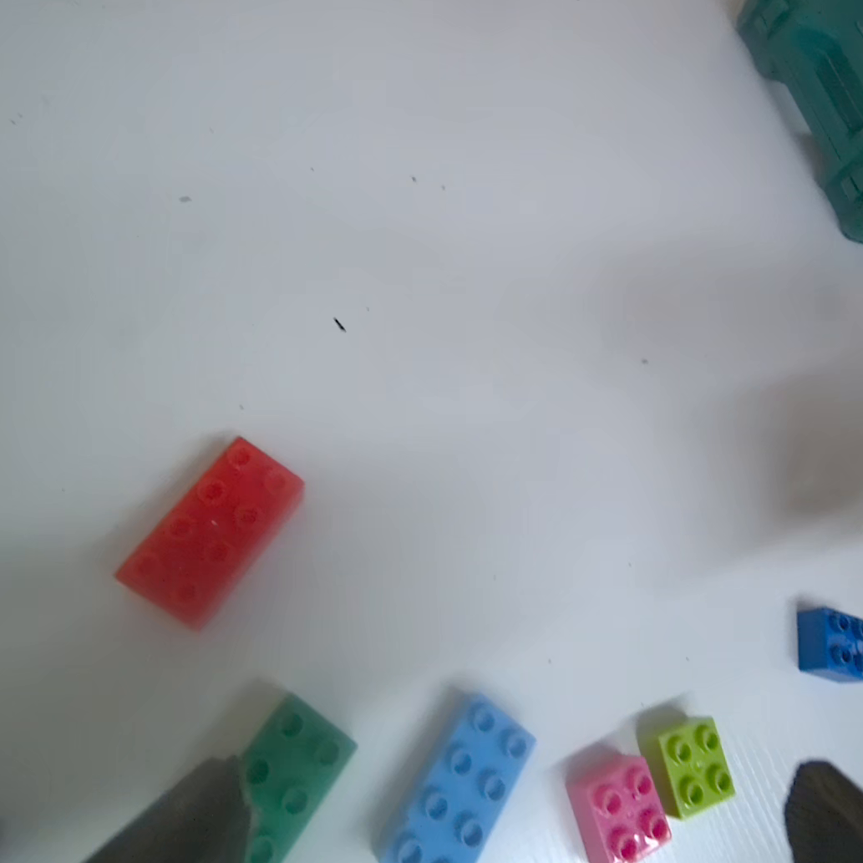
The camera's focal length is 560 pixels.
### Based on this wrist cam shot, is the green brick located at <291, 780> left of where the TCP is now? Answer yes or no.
Yes.

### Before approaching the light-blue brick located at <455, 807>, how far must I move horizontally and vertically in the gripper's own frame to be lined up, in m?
0.022 m left, 0.109 m down.

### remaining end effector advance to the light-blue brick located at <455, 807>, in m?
0.070 m.

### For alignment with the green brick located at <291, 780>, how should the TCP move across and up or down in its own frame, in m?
0.076 m left, 0.085 m down.

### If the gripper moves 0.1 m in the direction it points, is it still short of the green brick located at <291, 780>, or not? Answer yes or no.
No.

